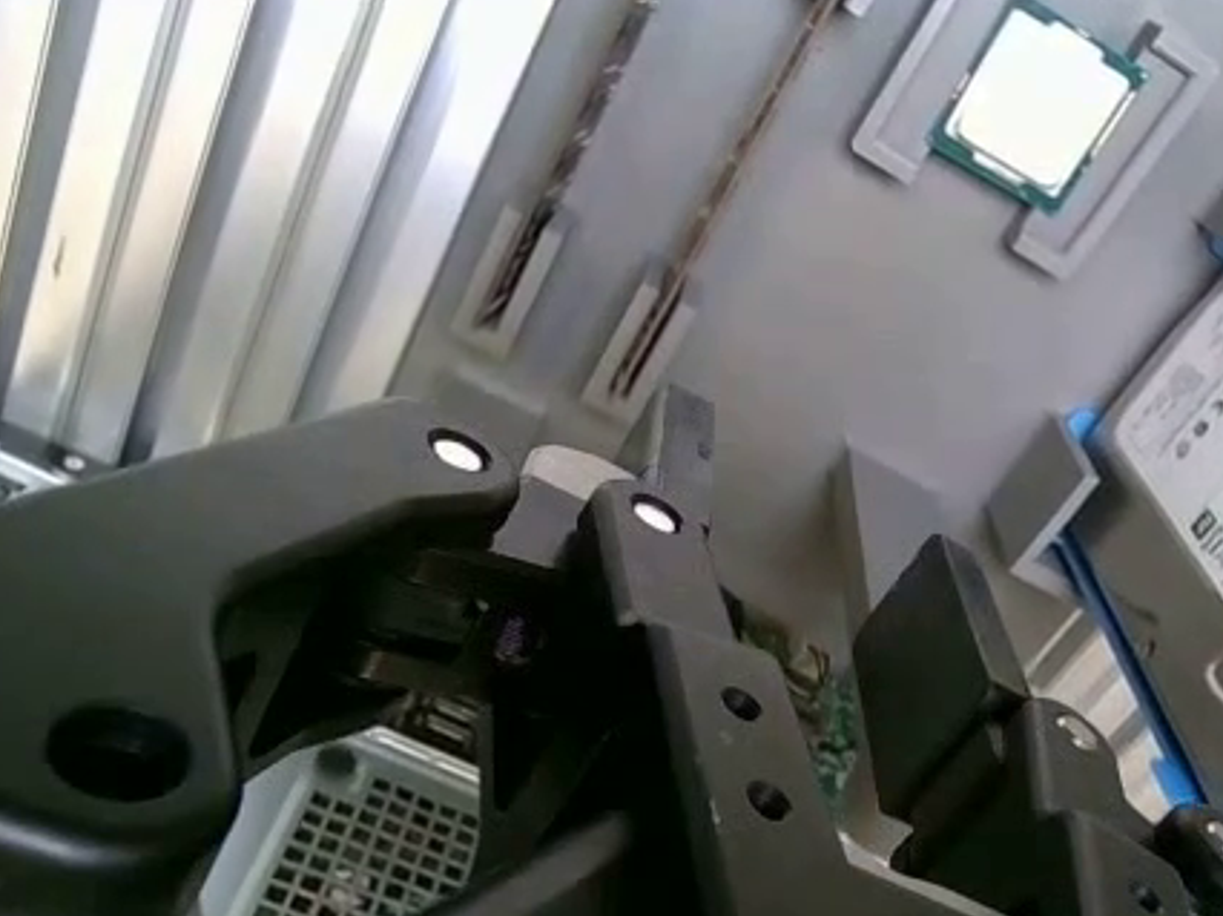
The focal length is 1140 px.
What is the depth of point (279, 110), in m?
0.278
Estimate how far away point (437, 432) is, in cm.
10.7
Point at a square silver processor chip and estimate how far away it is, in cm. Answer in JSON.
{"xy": [1043, 96], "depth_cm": 26.0}
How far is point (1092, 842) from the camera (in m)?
0.099
